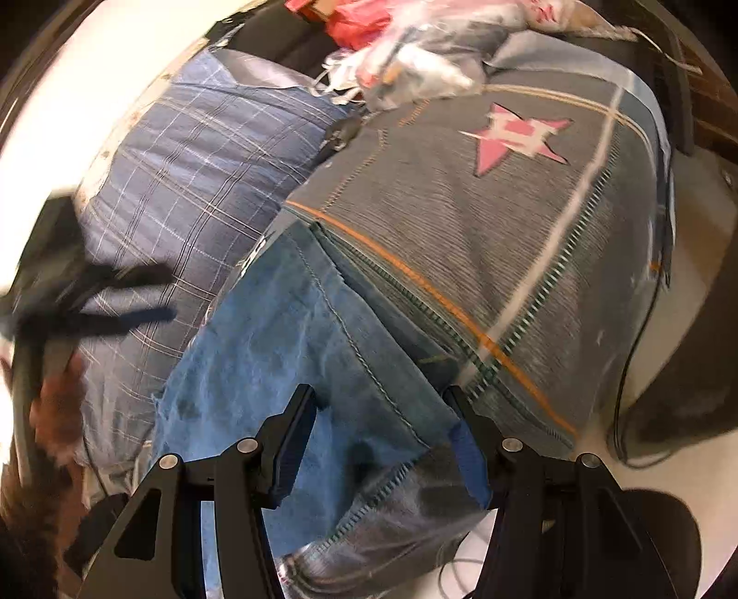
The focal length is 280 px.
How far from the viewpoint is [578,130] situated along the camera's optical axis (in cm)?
13.1

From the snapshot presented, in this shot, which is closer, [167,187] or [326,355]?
[326,355]

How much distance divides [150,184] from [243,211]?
23.7 centimetres

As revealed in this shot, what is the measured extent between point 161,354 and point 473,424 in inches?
25.51

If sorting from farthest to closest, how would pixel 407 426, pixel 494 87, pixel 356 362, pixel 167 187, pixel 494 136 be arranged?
1. pixel 167 187
2. pixel 494 87
3. pixel 494 136
4. pixel 356 362
5. pixel 407 426

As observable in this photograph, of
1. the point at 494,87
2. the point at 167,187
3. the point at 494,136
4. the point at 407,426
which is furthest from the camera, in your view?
the point at 167,187

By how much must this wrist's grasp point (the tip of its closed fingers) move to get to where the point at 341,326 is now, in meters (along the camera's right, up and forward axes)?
(-0.018, 0.031, 0.018)

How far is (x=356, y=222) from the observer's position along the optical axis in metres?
0.21

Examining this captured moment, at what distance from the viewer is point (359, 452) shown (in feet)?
0.41

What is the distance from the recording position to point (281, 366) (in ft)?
0.56

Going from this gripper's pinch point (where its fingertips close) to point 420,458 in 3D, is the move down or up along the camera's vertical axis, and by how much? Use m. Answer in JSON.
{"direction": "down", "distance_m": 0.031}

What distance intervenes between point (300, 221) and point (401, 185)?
8.7 centimetres

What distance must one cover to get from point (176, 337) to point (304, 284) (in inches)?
19.58

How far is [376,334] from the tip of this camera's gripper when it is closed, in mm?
28

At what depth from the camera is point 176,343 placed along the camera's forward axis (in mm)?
504

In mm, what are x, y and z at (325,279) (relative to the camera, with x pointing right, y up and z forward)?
(-30, 22, 173)

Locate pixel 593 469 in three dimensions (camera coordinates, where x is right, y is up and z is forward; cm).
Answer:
(6.5, -4.5, 5.5)

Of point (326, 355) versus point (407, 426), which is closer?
point (407, 426)

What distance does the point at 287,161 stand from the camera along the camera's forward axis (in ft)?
1.57

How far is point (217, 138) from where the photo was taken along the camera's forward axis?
420 mm

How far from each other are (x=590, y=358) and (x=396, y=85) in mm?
376

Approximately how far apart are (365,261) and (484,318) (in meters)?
0.09

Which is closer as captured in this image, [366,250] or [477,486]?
[477,486]

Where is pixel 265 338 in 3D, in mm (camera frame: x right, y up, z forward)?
(-77, -17, 191)

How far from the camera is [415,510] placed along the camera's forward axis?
0.384 feet

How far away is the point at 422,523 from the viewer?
11.7cm

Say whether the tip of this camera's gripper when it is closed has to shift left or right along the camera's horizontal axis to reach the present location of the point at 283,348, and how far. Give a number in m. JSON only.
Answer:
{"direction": "left", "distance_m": 0.059}
